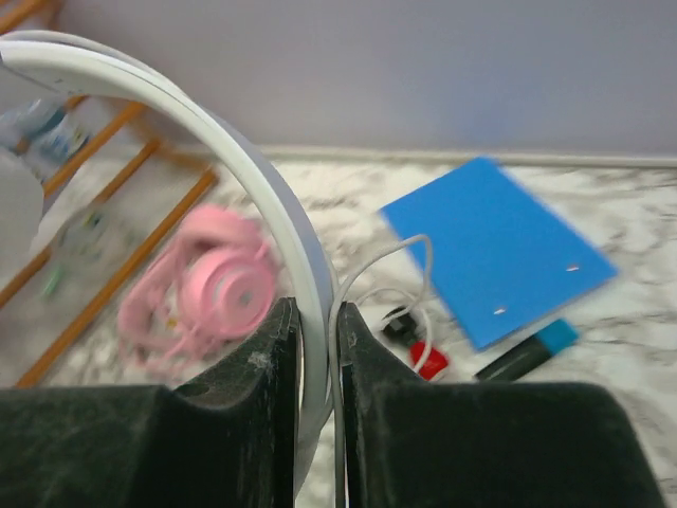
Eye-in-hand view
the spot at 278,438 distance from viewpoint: 0.076 m
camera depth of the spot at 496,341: 0.409 m
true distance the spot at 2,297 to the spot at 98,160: 0.303 m
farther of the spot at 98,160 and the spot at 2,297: The spot at 98,160
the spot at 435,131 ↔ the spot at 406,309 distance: 0.253 m
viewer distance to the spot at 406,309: 0.453 m
